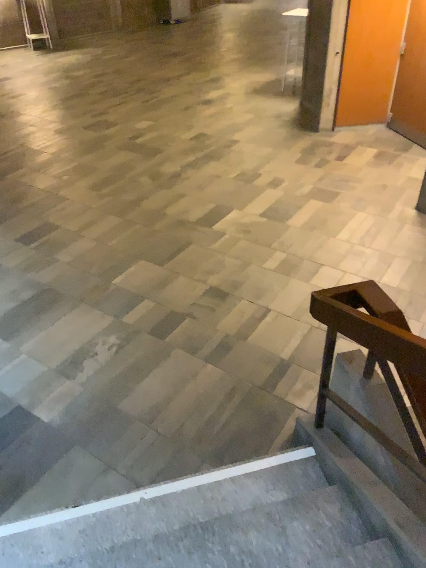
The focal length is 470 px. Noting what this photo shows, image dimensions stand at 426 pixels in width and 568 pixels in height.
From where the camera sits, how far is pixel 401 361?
1.58 meters

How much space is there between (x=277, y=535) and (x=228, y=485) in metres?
0.41

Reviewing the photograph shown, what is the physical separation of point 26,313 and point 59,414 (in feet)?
3.53

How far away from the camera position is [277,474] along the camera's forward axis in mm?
2320

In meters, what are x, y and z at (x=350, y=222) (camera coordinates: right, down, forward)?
(1.34, -0.54, 4.56)

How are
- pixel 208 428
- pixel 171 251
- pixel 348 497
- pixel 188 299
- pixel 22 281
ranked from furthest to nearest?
pixel 171 251 → pixel 22 281 → pixel 188 299 → pixel 208 428 → pixel 348 497

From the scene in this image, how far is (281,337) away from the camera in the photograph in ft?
10.9

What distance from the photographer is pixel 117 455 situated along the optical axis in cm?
259

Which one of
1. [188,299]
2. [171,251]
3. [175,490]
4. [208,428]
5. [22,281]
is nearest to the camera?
[175,490]

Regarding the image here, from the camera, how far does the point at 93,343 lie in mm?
3301

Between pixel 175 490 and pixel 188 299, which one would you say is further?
pixel 188 299

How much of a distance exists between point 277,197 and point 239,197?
1.30ft

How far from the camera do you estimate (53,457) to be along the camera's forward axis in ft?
8.50

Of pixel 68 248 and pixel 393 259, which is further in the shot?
pixel 68 248

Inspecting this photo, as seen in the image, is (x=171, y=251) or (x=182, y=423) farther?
(x=171, y=251)

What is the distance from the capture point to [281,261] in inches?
159

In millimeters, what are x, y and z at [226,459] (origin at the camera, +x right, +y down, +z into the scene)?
(77, 979, 2541)

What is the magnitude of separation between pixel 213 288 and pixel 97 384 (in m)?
1.22

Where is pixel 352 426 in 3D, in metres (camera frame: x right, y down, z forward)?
(0.71, 0.74, 2.36)

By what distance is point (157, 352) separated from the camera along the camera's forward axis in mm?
3234

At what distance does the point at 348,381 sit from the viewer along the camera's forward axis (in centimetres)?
237

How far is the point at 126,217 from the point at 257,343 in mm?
2166

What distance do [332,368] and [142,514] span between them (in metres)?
1.16
